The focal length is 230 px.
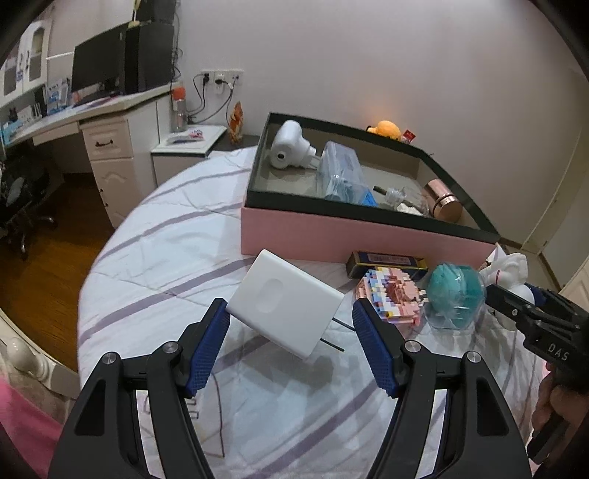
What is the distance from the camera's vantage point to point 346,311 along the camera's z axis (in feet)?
0.52

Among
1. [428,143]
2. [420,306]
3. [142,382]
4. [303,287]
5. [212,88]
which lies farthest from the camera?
[428,143]

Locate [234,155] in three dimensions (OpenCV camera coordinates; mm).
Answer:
(-78, -126, 306)

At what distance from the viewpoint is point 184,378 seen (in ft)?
0.20

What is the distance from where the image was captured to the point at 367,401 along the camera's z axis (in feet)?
0.36

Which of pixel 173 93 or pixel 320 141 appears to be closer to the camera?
pixel 320 141

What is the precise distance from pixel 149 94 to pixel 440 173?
1.11 metres

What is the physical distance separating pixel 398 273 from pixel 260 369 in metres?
0.13

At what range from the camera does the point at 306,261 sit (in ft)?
0.61

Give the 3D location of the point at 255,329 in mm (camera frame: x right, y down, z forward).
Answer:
(-17, 44, 108)

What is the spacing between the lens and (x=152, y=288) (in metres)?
0.14

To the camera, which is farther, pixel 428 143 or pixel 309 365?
pixel 428 143

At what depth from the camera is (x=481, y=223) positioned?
0.687 feet

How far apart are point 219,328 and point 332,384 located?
0.251ft

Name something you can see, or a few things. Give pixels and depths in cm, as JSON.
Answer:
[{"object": "flat white power bank", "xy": [285, 302], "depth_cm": 10.8}, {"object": "striped bedspread", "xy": [176, 235], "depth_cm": 17.9}, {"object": "pink block model", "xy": [390, 293], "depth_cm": 15.3}, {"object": "pink box", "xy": [331, 235], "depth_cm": 16.9}]

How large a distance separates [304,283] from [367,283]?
0.07 metres

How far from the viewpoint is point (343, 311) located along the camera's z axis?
0.513 feet

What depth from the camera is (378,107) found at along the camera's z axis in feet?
3.55
